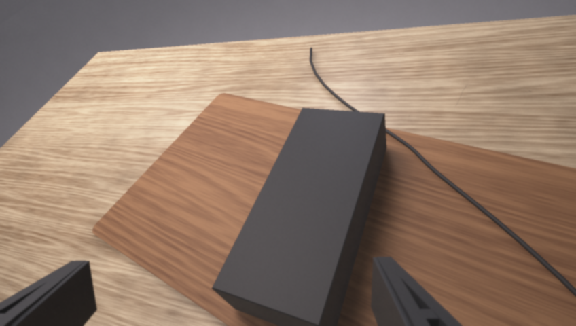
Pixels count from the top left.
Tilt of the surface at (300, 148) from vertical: 90°
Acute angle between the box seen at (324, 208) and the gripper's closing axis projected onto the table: 68°
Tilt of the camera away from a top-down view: 43°
